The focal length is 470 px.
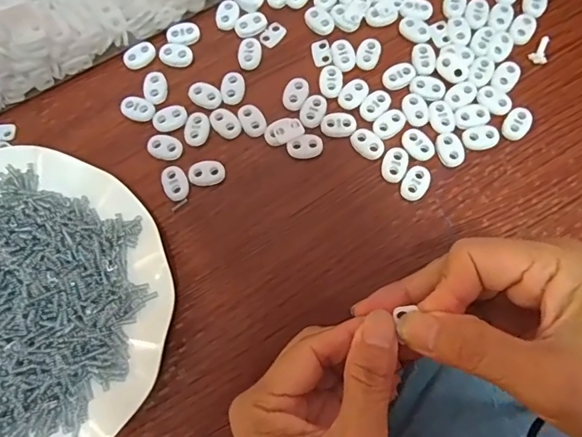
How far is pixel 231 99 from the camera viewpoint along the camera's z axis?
1.019 ft

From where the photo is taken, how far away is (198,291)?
283 mm

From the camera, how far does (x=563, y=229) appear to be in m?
0.28

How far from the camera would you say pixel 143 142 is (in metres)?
0.30

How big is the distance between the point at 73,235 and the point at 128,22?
0.15m

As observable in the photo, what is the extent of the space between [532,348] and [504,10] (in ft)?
0.79

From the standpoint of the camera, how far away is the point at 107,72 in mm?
326

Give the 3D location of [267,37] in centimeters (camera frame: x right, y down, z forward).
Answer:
(-1.6, -12.4, 32.5)

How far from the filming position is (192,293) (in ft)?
0.93

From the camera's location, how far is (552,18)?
1.051ft

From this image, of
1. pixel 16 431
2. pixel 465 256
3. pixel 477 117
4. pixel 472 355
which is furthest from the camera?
pixel 477 117

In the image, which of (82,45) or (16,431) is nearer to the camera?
(16,431)

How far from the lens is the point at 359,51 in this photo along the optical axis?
316mm

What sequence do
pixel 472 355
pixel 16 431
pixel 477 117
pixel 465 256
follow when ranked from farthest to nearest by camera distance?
1. pixel 477 117
2. pixel 16 431
3. pixel 465 256
4. pixel 472 355

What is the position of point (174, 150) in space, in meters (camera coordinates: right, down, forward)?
(-0.074, -0.043, 0.301)

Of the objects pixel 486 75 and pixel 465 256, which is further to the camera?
pixel 486 75

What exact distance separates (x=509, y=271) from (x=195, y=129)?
0.20 m

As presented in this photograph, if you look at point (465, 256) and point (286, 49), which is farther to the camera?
point (286, 49)

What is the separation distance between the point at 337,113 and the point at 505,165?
0.11 meters

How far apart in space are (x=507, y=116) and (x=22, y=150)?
0.30 meters

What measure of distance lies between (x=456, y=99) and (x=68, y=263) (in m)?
0.26

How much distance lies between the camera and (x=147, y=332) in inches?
10.10

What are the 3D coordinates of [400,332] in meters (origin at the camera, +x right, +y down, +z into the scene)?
(0.049, 0.051, 0.210)
